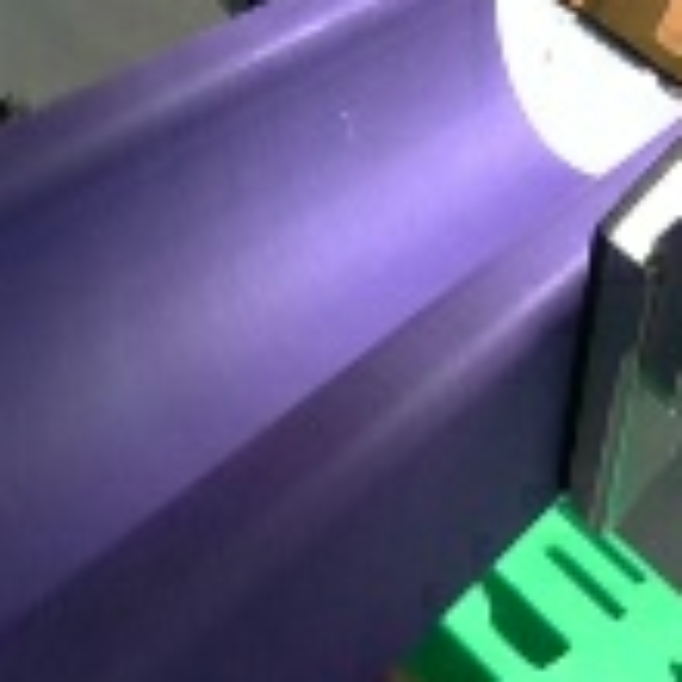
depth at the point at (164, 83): 0.118 meters.
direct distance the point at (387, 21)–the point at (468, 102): 0.017 meters.
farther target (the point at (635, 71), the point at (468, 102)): The point at (635, 71).
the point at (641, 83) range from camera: 2.404 meters.
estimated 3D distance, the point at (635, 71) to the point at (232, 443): 2.473 meters.
